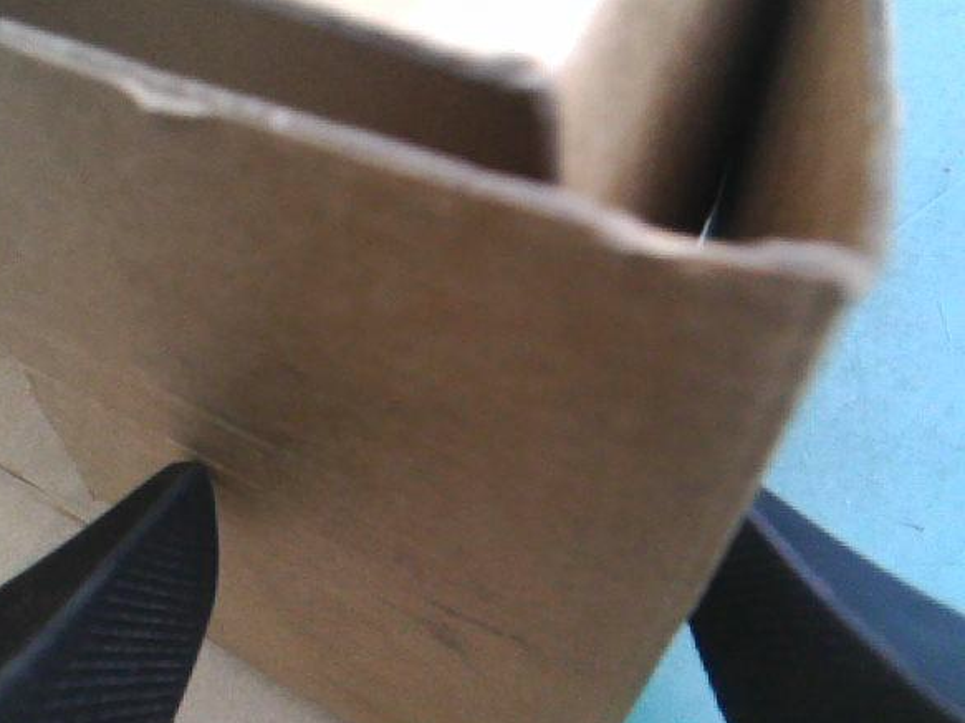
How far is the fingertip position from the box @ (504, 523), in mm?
29 mm

